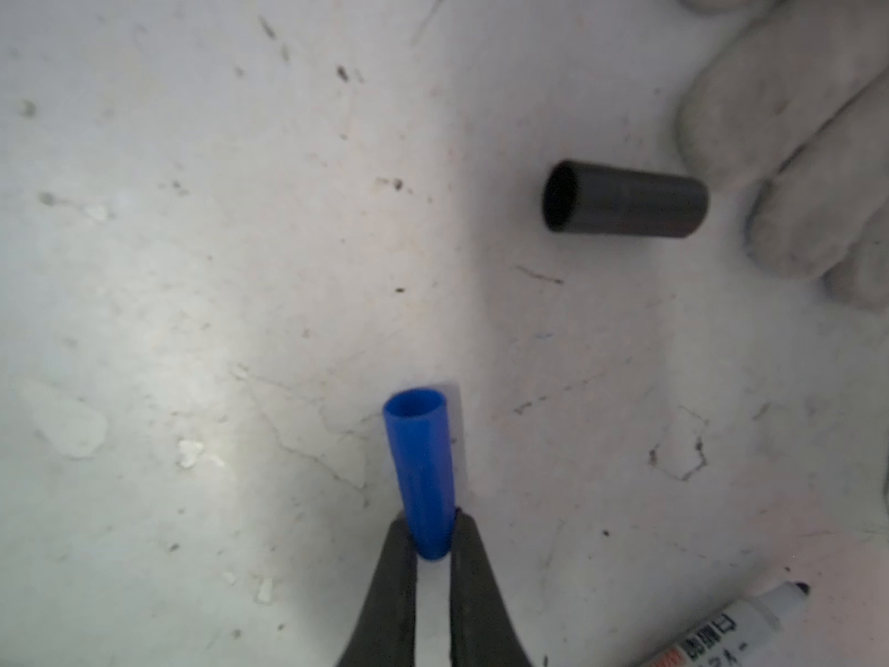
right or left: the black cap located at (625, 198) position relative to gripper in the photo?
Right
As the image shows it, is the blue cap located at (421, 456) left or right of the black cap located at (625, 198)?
Left
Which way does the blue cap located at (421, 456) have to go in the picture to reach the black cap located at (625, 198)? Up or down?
Up
